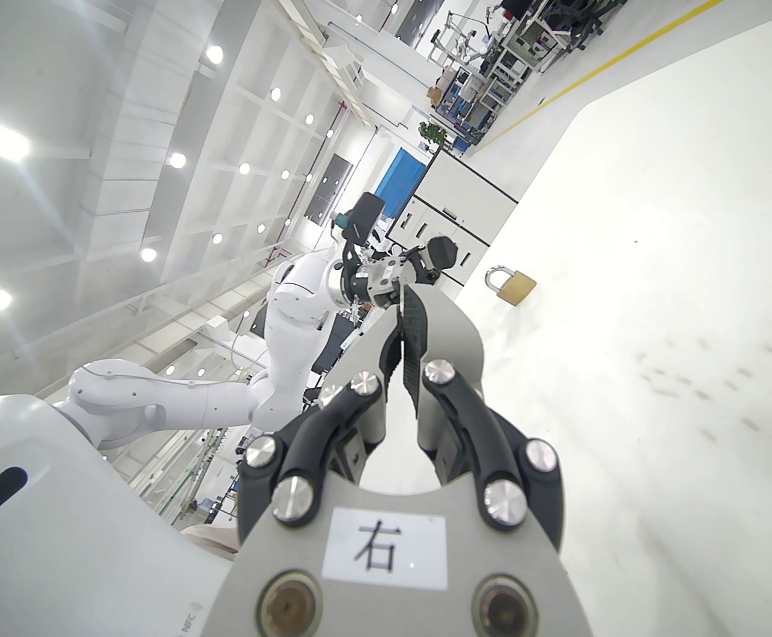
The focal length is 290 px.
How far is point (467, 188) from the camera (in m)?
1.804
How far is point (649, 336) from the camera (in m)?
0.200
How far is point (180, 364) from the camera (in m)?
4.809
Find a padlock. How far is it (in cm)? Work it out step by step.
Position in the image: (518, 286)
Opposite edges: (500, 298), (515, 271)
Size in pixels = sqrt((515 - 500)^2 + (298 - 271)^2) = 31 px
Physical size: about 4.2 cm
Depth = focal length * physical size / size in pixels = 290 * 4.2 / 31 = 39.3 cm
